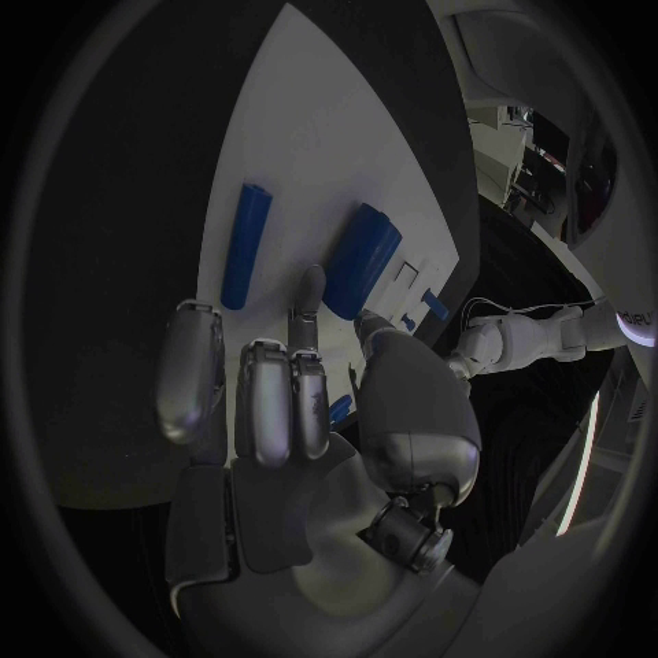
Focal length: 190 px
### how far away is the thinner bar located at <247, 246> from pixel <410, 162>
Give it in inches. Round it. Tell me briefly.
Around 5 inches.

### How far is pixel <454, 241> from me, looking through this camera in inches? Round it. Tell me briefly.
9 inches or so.

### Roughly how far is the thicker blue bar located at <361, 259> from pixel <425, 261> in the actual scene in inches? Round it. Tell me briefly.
Around 6 inches.

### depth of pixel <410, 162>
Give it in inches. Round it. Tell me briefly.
4 inches or so.

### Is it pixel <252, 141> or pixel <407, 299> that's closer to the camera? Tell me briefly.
Looks like pixel <252, 141>.

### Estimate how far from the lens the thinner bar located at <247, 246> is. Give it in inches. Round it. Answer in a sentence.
It's 3 inches away.

